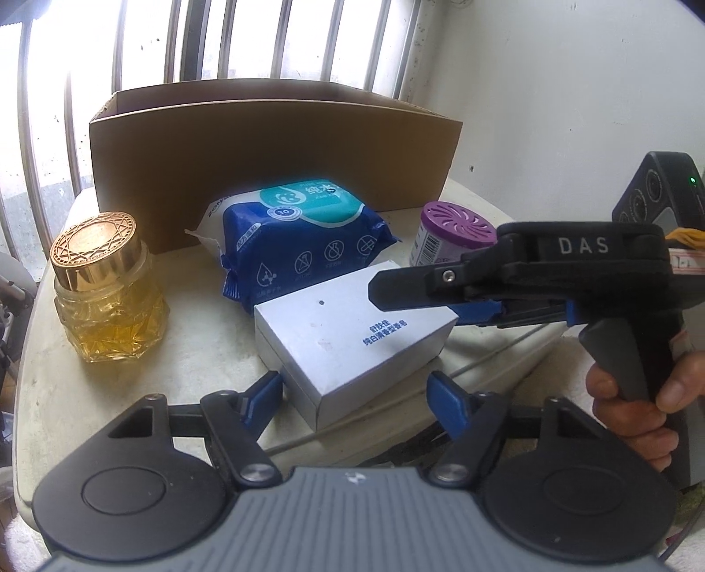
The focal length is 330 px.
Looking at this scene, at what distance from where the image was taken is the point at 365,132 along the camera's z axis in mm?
277

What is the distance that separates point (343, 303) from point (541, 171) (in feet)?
2.389

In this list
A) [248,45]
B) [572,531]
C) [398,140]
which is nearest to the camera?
[572,531]

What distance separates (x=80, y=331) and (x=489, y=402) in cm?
18.8

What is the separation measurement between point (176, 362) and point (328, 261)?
11.0 cm

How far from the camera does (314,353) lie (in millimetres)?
143

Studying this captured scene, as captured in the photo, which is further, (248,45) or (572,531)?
(248,45)

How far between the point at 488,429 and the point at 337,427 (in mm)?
97

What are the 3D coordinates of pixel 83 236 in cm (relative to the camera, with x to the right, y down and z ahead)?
(-14.2, -2.9, 13.2)

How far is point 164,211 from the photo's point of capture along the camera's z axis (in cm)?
21.6

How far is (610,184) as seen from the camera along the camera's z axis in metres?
0.532

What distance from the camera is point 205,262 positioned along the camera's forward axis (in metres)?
0.233

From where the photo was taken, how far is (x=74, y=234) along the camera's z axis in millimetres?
131

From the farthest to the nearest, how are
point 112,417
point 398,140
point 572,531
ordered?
point 398,140, point 112,417, point 572,531

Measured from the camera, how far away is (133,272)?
5.69 inches

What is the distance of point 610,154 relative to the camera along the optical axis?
1.681 ft

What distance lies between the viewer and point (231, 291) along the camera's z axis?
0.573ft

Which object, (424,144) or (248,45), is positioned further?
(248,45)

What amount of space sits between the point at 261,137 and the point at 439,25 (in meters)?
0.873

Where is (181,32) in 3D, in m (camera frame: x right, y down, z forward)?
(-0.407, -0.611, 0.532)

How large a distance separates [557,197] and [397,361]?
712 mm

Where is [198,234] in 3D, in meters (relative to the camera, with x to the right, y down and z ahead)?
(-0.108, -0.040, 0.214)

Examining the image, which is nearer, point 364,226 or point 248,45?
point 364,226
